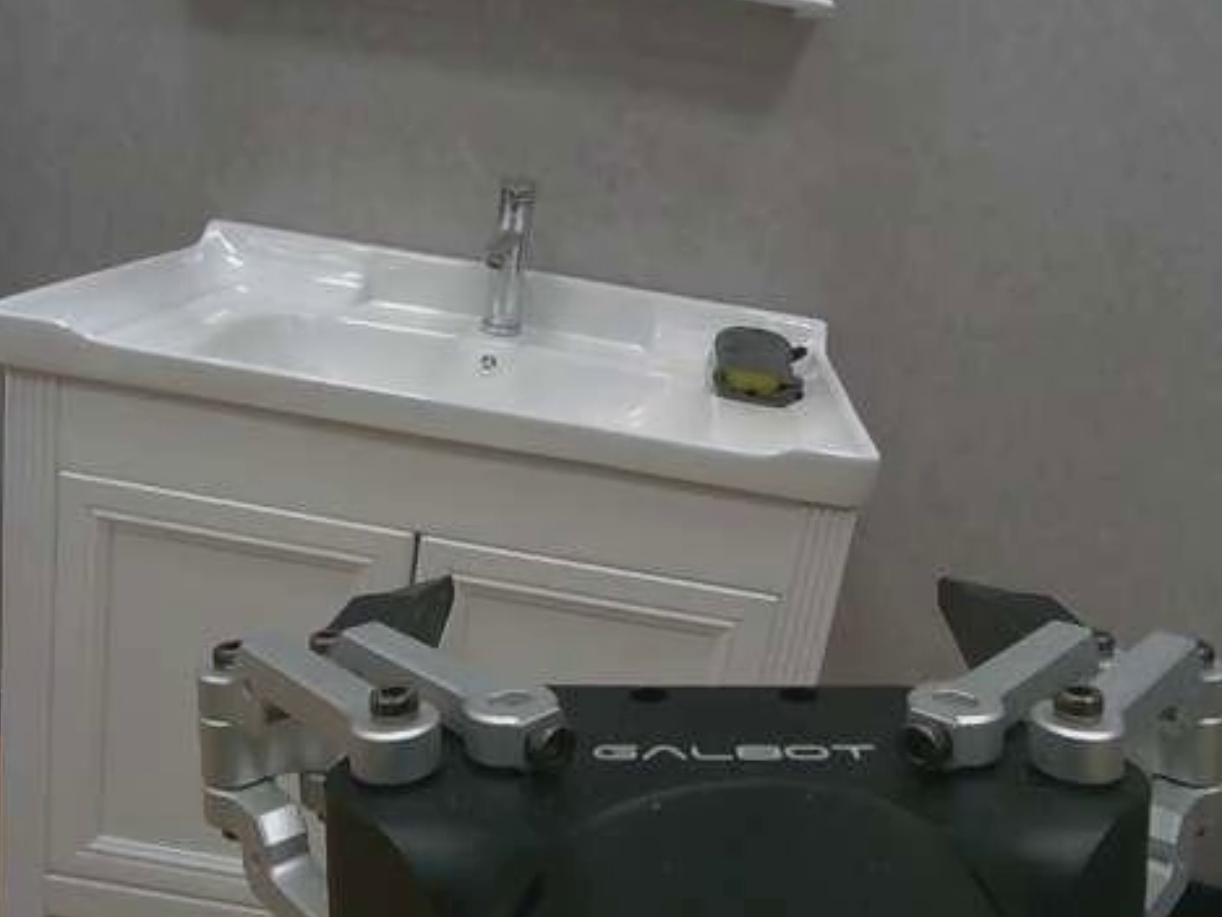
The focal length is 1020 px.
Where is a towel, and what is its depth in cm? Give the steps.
Pixel: (758, 364)
Edge pixels: (714, 364), (795, 369)
Size in the image = sqrt((795 - 714)**2 + (369 - 364)**2) = 81 px
Physical size ~ 9.4 cm
Distance = focal length * physical size / size in the image = 1020 * 9.4 / 81 = 118.4 cm
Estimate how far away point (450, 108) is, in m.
1.28
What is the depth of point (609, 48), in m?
1.25
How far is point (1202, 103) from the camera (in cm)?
124.8
